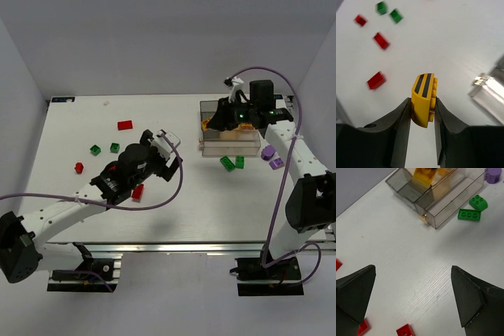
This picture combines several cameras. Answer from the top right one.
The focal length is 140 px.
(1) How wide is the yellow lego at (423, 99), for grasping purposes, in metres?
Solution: 0.023 metres.
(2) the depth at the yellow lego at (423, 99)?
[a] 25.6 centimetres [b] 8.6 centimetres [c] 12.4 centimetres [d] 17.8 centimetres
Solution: [c]
